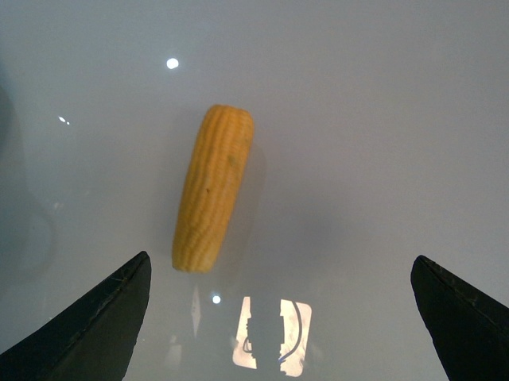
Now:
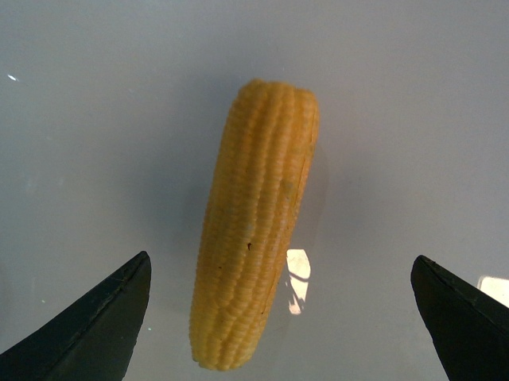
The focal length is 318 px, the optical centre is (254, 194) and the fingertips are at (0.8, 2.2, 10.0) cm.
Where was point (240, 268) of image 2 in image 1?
[202, 203]
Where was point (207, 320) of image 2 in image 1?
[182, 236]
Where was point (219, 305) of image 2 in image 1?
[189, 226]
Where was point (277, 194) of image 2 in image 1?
[225, 162]
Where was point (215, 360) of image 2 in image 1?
[185, 263]
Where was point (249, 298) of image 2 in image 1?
[207, 223]
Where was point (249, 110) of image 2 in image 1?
[210, 119]
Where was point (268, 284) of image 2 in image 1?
[219, 216]
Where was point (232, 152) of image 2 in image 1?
[200, 141]
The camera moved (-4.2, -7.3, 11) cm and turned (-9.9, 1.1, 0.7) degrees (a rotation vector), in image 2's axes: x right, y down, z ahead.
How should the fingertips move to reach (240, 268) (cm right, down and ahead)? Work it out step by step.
Match in image 1: (202, 203)
Lens distortion: small
Corrected for the turn = (202, 203) rotated by (9.9, -1.1, -0.7) degrees = (195, 148)
Disparity in y = 148 - 268 = -120 px
Pixels from centre = 148 - 194 = -46 px
Depth = (focal length × move down - pixels from centre × move ahead) / disparity = (318 × (-7.3) - (-46) × 11) / (-120) = (-2321.4 - (-506)) / (-120) = -1815.4 / (-120) = 15.1 cm
Right of the camera = (x - centre x) × depth / focal length = (240 - 254) × 15.1 / 318 = -0.7 cm
Down from the camera = (y - centre y) × depth / focal length = (268 - 194) × 15.1 / 318 = 3.5 cm
Offset = (right, down, depth) - fingertips = (-0.7, 3.5, 15.1) - (0.8, 2.2, 10.0) = (-1.5, 1.3, 5.1) cm
Would closing now pinch that exact spot? no
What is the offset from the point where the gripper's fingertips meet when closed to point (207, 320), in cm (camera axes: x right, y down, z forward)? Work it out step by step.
Match in image 1: (182, 236)
Lens distortion: small
Corrected for the turn = (182, 236) rotated by (9.9, -1.1, -0.7) degrees = (176, 182)
Disparity in y = 182 - 320 = -138 px
Pixels from centre = 182 - 194 = -12 px
Depth = (focal length × move down - pixels from centre × move ahead) / disparity = (318 × (-7.3) - (-12) × 11) / (-138) = (-2321.4 - (-132)) / (-138) = -2189.4 / (-138) = 15.9 cm
Right of the camera = (x - centre x) × depth / focal length = (207 - 254) × 15.9 / 318 = -2.4 cm
Down from the camera = (y - centre y) × depth / focal length = (320 - 194) × 15.9 / 318 = 6.3 cm
Offset = (right, down, depth) - fingertips = (-2.4, 6.3, 15.9) - (0.8, 2.2, 10.0) = (-3.2, 4.1, 5.9) cm
Would closing now pinch that exact spot? no
